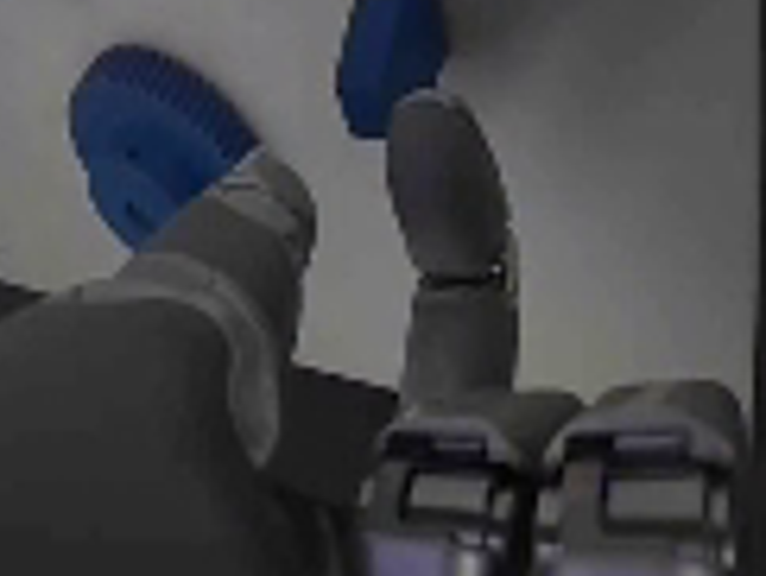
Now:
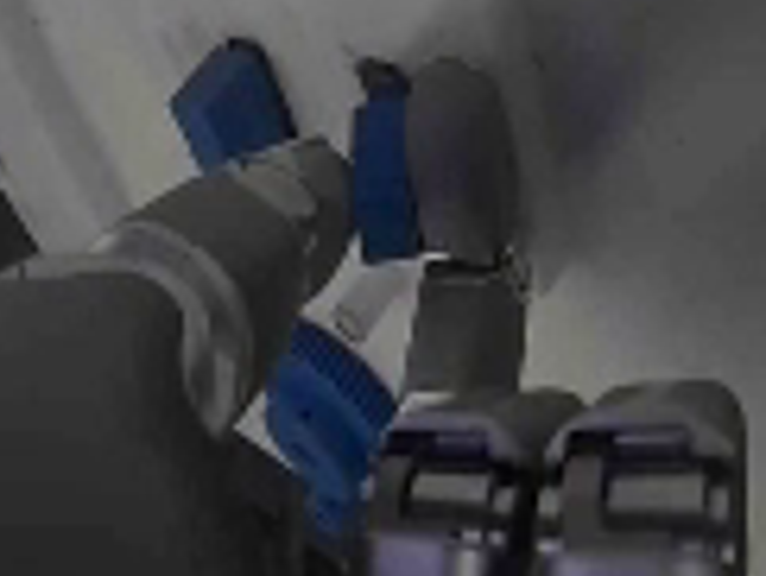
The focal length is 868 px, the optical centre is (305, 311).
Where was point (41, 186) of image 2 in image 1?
out of view
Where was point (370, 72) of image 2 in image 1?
out of view
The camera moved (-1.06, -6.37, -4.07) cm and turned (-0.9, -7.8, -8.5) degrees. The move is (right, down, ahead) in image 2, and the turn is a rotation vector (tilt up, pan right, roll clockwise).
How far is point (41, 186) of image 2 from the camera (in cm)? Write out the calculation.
Same point in image 1: out of view, so can't triangulate
Depth ≈ 32.6 cm
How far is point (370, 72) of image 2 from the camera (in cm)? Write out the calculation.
Same point in image 1: out of view, so can't triangulate
Depth ≈ 14.5 cm
